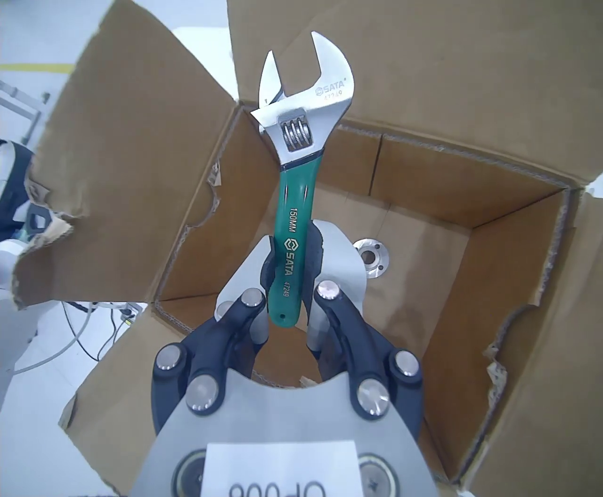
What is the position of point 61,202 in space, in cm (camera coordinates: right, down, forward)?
(-15.9, -2.8, 14.7)

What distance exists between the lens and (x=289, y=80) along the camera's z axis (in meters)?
0.19

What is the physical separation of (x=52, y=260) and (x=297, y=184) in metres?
0.18

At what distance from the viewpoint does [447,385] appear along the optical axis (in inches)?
8.61

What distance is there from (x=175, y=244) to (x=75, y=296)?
8.8 centimetres

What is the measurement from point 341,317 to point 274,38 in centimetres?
21.6

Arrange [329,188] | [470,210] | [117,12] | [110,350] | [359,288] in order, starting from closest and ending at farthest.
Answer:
1. [359,288]
2. [117,12]
3. [110,350]
4. [470,210]
5. [329,188]

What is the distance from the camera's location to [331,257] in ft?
0.33

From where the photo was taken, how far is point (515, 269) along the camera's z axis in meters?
0.18

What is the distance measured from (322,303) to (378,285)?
0.854 ft

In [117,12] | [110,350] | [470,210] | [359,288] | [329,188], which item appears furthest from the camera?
[329,188]

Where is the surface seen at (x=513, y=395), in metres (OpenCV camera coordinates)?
(0.152, 0.104, 0.139)

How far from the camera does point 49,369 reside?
1189 mm

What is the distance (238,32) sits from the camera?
18.2 cm

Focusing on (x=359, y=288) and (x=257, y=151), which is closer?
(x=359, y=288)

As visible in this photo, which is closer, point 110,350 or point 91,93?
point 91,93

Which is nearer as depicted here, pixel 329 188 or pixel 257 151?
pixel 257 151

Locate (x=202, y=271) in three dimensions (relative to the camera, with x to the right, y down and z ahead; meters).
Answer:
(-0.112, 0.035, 0.279)

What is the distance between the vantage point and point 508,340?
16.3 cm

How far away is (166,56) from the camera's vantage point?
0.17 meters

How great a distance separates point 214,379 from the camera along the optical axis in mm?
59

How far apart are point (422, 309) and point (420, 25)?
11.78 inches
